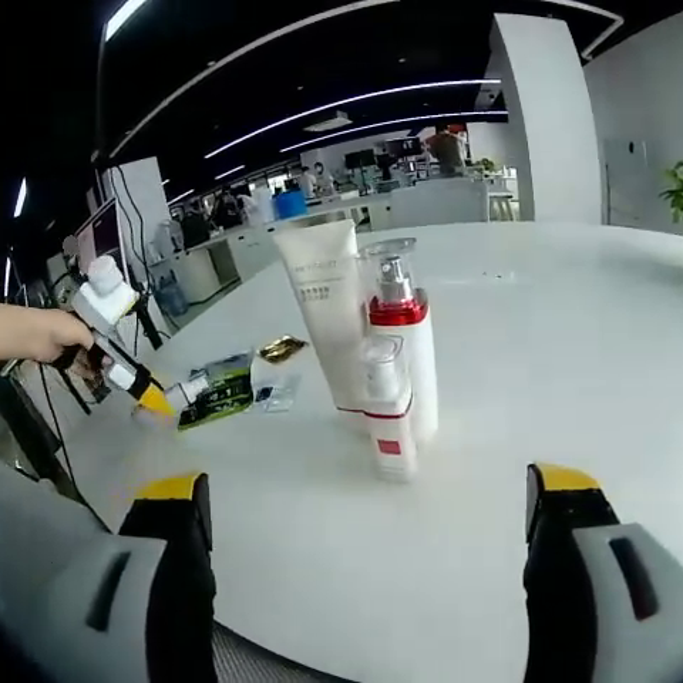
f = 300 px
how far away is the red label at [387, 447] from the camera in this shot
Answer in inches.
About 7.6 inches
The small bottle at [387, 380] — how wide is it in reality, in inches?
About 1.1 inches
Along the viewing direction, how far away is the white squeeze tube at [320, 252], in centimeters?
About 19.3 centimeters
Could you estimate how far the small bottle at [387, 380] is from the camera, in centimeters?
About 16.9 centimeters
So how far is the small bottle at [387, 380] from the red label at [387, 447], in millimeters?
About 55 millimeters
